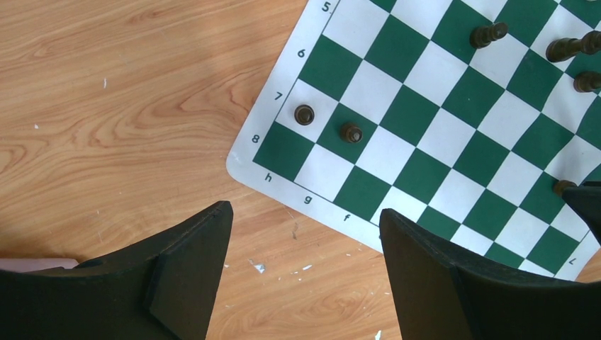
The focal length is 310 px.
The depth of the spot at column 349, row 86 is 239 millimetres.
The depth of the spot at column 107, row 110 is 233 millimetres.
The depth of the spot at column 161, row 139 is 240 millimetres.
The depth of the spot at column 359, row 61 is 235 millimetres.
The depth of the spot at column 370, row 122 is 246 millimetres.
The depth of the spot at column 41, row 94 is 228 millimetres.
